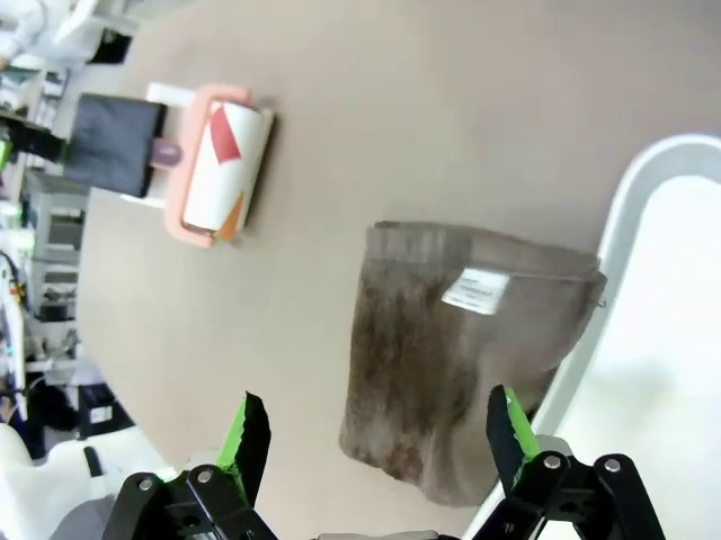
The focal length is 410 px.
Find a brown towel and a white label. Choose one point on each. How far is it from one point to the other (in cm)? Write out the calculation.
Brown towel: pixel (429, 359), depth: about 23.6 cm
White label: pixel (477, 291), depth: about 21.6 cm
Gap in the image plane: about 4.6 cm
Depth gap = 23.6 - 21.6 = 2.0 cm
Total distance = sqrt(gap in the image plane^2 + depth gap^2) = sqrt(4.6^2 + 2.0^2) = 5.0 cm
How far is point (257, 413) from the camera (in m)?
0.129
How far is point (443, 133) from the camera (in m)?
0.254
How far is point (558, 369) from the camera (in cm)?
19.0
